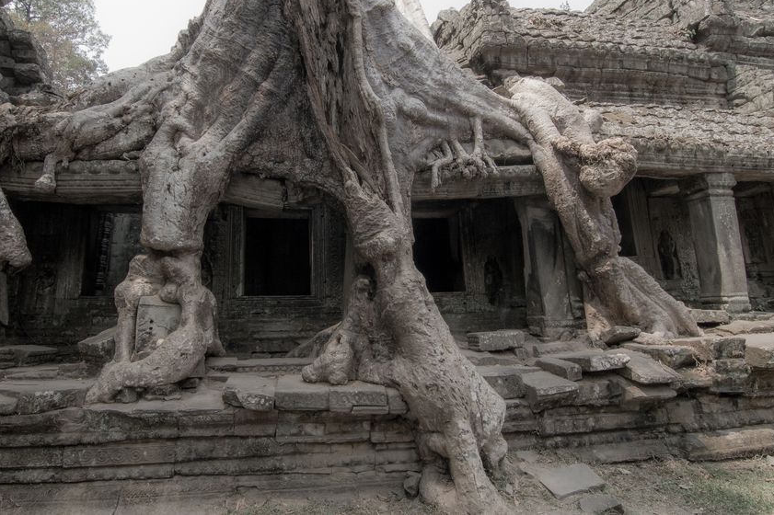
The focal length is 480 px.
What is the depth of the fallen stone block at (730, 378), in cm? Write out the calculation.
Edge pixels: (712, 376), (749, 376)
Physical size ≈ 31.3 cm
Apparent size = 749 - 712 = 37 px
Distance from the camera = focal length * physical size / apparent size = 480 * 31.3 / 37 = 406.1 cm
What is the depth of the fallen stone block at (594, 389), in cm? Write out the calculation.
Edge pixels: (578, 391), (620, 391)
Physical size ≈ 34.4 cm
Apparent size = 620 - 578 = 42 px
Distance from the camera = focal length * physical size / apparent size = 480 * 34.4 / 42 = 393.1 cm
